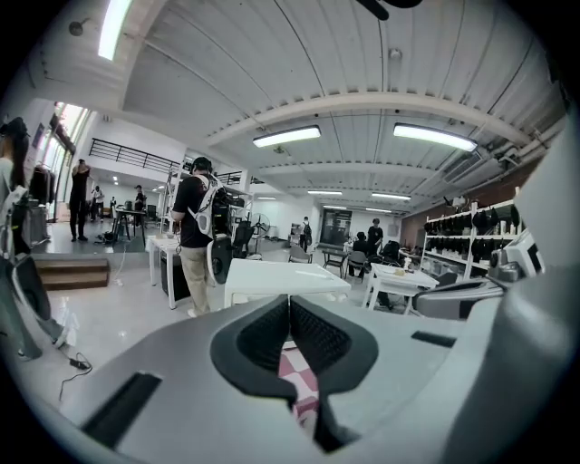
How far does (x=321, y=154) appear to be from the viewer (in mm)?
2894

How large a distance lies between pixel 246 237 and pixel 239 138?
217.0 centimetres

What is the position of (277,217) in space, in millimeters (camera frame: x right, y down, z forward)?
(-421, -441, 5248)

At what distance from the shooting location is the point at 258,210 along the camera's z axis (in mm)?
5358

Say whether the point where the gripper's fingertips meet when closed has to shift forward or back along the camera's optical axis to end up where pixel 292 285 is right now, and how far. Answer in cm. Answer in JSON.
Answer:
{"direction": "forward", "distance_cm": 28.1}

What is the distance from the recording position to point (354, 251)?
3133mm

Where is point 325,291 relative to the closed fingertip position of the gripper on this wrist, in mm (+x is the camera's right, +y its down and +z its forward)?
(116, 154, 312)

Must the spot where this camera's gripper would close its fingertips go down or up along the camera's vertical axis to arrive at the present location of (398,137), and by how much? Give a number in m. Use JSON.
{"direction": "up", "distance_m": 1.620}

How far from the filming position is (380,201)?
4410mm

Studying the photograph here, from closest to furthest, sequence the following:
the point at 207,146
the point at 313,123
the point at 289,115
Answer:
the point at 289,115 < the point at 313,123 < the point at 207,146

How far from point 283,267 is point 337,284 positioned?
0.722 feet

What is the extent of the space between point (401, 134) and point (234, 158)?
3.616m

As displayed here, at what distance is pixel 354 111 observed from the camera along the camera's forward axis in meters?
1.447

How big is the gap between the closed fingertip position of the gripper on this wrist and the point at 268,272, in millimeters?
382

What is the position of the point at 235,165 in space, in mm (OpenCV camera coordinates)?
(-1449, -1738, 3364)

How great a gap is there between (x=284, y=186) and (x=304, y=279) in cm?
481.8

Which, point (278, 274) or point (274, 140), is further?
point (274, 140)

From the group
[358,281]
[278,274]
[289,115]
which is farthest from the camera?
[358,281]

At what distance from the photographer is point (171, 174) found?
2048mm

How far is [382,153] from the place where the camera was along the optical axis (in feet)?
7.451

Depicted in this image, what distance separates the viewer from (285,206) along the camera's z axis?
513.0 centimetres

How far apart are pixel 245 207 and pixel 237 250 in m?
1.301

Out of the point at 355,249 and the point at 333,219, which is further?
the point at 333,219

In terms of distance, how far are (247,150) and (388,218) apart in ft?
17.532

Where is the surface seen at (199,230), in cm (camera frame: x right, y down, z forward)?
(-73.7, 1.2, 101.7)

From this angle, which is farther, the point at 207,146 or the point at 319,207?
the point at 319,207

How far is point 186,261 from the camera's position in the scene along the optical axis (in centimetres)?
102.9
